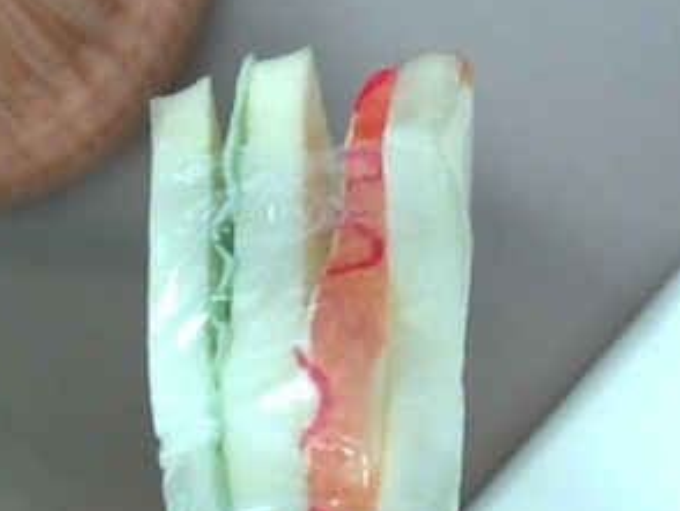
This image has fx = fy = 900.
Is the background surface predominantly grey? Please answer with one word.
Yes
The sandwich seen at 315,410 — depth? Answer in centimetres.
12.6cm
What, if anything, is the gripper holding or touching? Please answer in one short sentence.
No gripper is visible in the photo, so nothing can be seen being held or touched by it.
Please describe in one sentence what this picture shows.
The picture shows a layered sandwich with pale bread and green and red-orange fillings in clear wrapping, with part of a brown, round-edged object in the upper left corner and a white object in the lower right corner.
